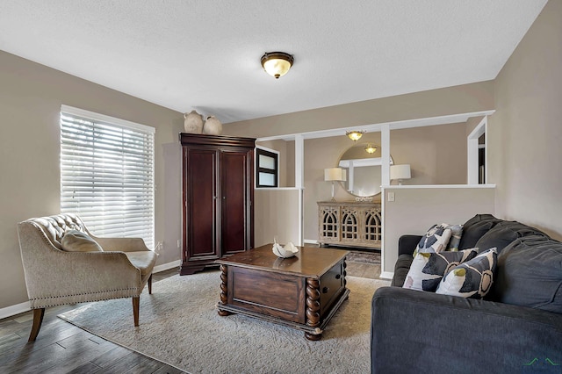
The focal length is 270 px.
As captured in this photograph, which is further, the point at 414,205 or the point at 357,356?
the point at 414,205

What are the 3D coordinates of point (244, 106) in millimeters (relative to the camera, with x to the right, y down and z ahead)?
(-550, -1212, 4059)

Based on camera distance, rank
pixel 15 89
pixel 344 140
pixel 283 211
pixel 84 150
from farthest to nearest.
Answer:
pixel 344 140
pixel 283 211
pixel 84 150
pixel 15 89

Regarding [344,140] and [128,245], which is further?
[344,140]

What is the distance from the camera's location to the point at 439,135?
5000mm

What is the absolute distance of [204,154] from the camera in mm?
3801

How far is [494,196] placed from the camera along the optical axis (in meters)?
3.05

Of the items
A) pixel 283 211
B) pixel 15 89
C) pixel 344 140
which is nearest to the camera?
pixel 15 89

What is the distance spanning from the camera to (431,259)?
4.81ft

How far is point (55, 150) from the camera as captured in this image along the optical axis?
2838mm

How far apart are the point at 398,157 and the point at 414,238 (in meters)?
2.77

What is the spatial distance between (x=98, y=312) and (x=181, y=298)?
72 cm

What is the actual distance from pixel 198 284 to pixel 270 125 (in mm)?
2661

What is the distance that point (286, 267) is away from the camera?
220 centimetres

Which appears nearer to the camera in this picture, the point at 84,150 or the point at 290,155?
the point at 84,150

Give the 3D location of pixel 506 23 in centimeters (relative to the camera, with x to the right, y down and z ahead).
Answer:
(173, -126, 206)

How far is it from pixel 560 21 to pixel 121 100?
165 inches

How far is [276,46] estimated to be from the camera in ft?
7.93

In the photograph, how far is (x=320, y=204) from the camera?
547 centimetres

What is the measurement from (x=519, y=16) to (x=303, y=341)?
9.45ft

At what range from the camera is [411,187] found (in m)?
3.44

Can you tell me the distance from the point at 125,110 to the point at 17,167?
134 centimetres

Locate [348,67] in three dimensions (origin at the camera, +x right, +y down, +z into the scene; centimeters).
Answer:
(70, -124, 279)
